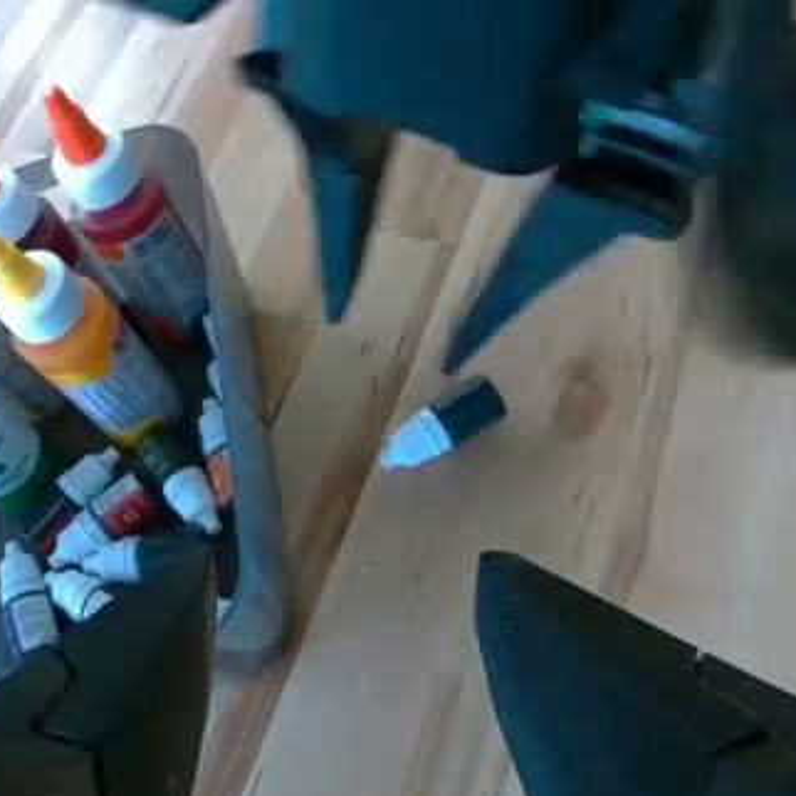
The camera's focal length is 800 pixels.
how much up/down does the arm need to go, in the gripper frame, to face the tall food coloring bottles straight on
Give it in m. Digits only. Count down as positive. -0.011
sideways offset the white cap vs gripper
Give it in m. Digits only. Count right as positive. 0.041
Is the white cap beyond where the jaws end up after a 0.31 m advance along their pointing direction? No
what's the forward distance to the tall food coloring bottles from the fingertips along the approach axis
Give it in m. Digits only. 0.152
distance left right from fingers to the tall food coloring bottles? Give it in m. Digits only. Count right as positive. -0.092
